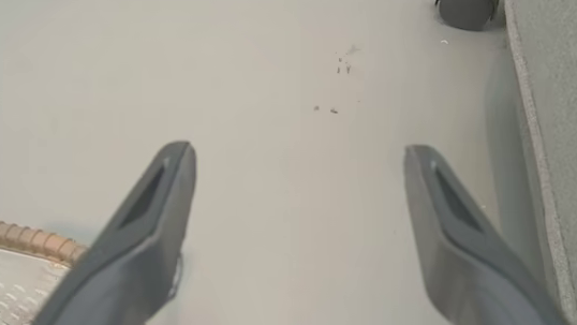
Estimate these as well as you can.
Pick the farther one: pixel (192, 284) or pixel (62, 5). Answer: pixel (62, 5)
Does pixel (348, 43) fall at a range of less than 300 millimeters from the camera? (yes/no) Answer: no
Which one is closer up, pixel (386, 189) or pixel (26, 265)? Answer: pixel (26, 265)
What distance is pixel (87, 307) from the camera at, in mm? Answer: 73
Let me know the depth of pixel (207, 194). Use mm. Answer: 416
What's the distance between pixel (192, 284) and pixel (348, 43), in mm? Answer: 262
